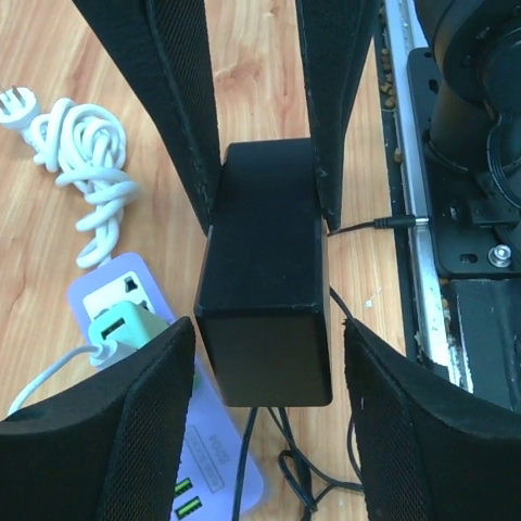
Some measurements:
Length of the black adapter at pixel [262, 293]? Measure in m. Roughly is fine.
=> 0.08 metres
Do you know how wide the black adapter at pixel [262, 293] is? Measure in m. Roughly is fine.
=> 0.03 metres
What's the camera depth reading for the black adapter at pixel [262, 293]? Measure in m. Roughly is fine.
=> 0.11 metres
